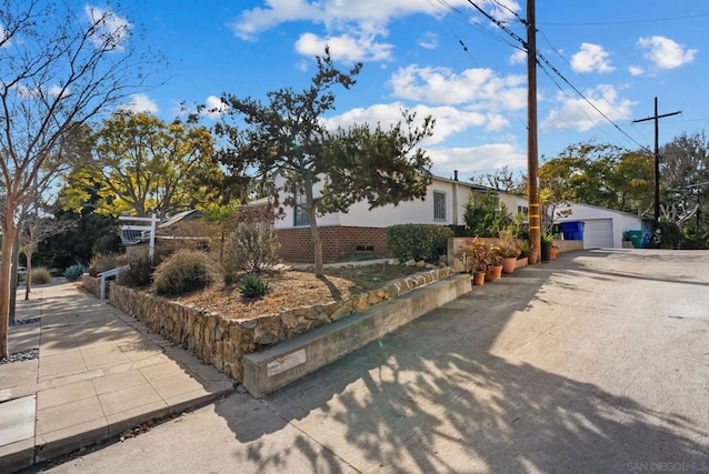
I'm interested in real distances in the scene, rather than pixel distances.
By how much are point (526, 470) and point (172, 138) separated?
18.2 m

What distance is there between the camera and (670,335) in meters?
4.60

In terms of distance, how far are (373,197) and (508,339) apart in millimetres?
3224

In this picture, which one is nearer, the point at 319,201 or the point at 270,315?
the point at 270,315

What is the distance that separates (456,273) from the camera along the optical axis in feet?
26.4

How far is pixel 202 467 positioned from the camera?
2.84 meters

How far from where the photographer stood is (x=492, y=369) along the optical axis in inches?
160

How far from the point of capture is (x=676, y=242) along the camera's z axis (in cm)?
2533

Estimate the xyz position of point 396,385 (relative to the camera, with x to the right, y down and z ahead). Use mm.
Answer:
(425, 1521, 3909)

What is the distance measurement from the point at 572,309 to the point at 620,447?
12.4 feet

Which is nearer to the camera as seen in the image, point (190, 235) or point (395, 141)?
point (395, 141)

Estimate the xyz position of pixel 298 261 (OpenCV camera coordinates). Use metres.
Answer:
(-1.86, 0.81, 12.64)

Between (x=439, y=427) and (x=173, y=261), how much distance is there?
6.07 metres

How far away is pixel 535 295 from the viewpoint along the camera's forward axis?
702cm

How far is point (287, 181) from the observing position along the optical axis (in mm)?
7479

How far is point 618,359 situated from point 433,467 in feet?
8.86

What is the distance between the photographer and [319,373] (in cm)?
438

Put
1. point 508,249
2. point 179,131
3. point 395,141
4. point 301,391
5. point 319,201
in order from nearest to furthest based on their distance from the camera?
point 301,391, point 395,141, point 319,201, point 508,249, point 179,131

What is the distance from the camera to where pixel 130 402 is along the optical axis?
385 cm

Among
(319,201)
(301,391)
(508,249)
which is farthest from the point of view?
(508,249)

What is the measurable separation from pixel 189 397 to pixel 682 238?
32899mm

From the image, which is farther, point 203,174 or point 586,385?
point 203,174

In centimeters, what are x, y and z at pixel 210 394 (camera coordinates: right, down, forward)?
(-152, 167, 404)
